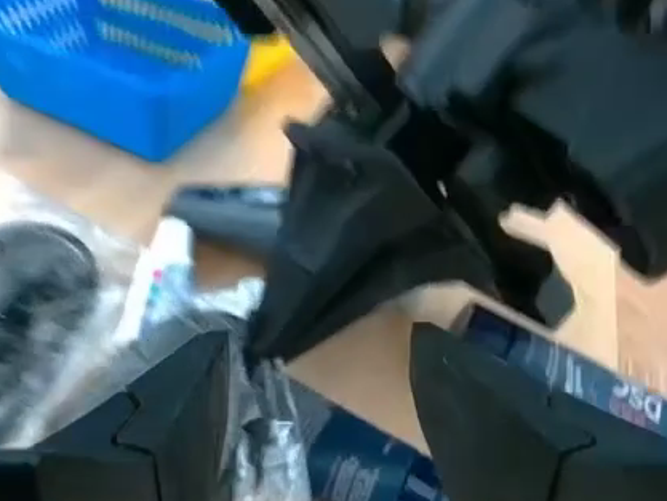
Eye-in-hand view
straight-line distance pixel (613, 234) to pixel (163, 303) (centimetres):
16.1
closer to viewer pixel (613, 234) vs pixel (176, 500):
pixel (176, 500)
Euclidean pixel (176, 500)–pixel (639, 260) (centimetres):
13.3
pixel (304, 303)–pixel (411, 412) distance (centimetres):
8.2
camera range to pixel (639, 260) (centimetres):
14.7
